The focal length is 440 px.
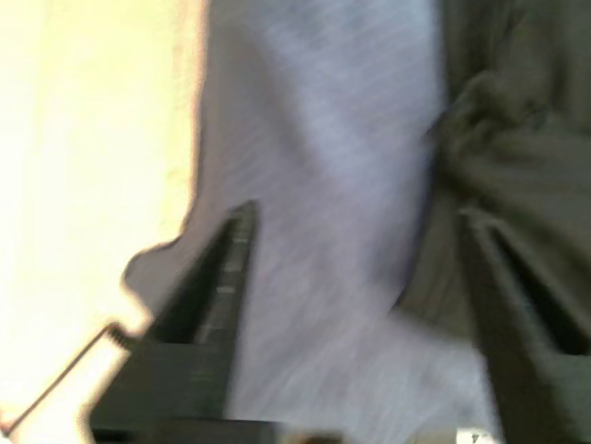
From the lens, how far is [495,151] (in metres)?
0.183

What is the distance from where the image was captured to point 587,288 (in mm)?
192

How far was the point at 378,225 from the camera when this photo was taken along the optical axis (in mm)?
189

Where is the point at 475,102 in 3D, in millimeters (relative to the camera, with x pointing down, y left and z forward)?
(-51, -78, 185)

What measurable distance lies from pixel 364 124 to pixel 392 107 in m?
0.014

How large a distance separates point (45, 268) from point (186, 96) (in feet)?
1.125

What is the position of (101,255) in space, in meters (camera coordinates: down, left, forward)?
(0.052, 0.298, 0.689)

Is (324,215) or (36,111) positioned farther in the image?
(36,111)

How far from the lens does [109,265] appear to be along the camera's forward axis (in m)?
0.690

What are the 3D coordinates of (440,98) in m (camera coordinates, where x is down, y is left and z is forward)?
(-0.053, -0.063, 0.187)

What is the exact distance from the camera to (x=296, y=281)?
0.201 metres

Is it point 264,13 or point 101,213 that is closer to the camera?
point 264,13

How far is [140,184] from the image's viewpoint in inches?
27.85

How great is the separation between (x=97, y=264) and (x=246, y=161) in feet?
1.828

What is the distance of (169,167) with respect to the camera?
2.360 feet

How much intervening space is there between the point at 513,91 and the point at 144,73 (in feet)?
2.140

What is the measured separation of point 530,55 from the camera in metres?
0.186

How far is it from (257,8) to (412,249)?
131 mm

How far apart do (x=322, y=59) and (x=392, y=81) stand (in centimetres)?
3.2

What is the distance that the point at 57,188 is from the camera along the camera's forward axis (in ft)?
2.230

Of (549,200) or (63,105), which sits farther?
(63,105)
